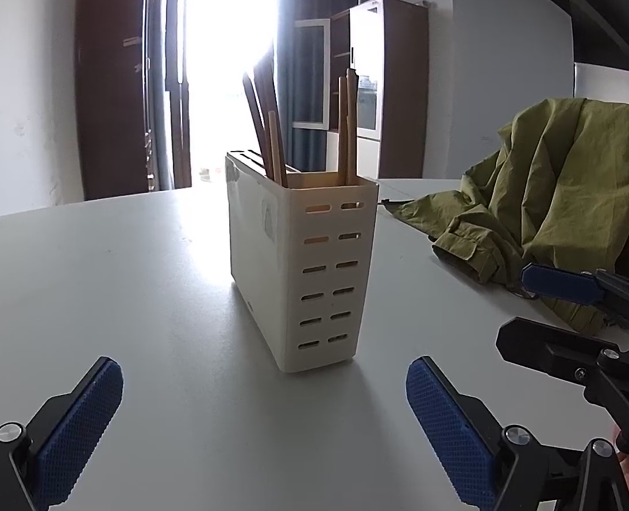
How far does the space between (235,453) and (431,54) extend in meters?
2.762

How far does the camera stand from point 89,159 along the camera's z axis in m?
1.893

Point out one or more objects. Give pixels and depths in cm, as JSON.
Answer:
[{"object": "white table", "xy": [40, 275], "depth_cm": 41.3}]

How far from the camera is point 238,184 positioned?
0.348 metres

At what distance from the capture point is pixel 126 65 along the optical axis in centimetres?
172.9

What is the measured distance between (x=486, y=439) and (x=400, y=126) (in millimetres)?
2590

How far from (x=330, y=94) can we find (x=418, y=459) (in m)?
3.150

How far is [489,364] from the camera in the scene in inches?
12.79

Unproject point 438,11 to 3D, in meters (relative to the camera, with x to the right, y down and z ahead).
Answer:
(0.975, -1.765, 2.024)

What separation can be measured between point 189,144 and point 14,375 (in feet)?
10.702

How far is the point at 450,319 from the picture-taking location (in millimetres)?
398

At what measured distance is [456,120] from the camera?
2233 millimetres

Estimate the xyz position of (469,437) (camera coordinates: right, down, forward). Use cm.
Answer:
(4.0, 4.4, 7.3)

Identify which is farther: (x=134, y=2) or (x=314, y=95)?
(x=314, y=95)

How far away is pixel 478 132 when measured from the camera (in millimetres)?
2321

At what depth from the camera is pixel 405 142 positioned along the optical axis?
2.453m

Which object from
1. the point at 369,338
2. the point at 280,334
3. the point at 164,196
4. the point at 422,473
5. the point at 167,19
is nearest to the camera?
the point at 422,473

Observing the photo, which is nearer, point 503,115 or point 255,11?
point 503,115
